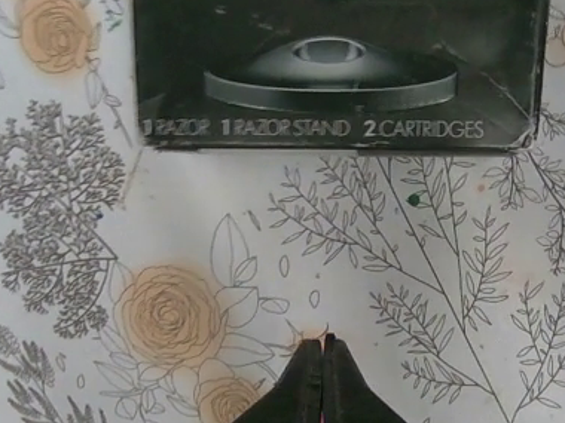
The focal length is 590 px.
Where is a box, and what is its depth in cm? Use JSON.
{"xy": [366, 33], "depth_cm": 13.4}
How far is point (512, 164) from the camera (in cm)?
18.7
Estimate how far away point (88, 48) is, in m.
0.20
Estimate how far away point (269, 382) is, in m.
0.21
